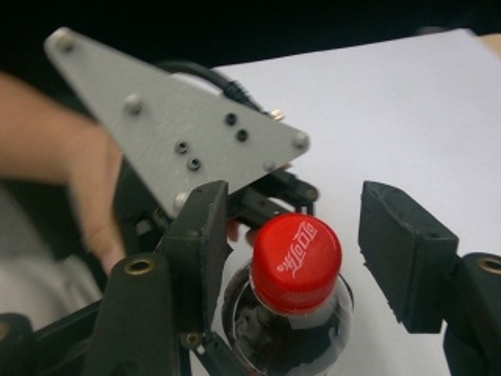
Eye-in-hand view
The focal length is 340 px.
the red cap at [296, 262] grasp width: 2.5 centimeters.
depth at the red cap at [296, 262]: 9.4 centimeters.
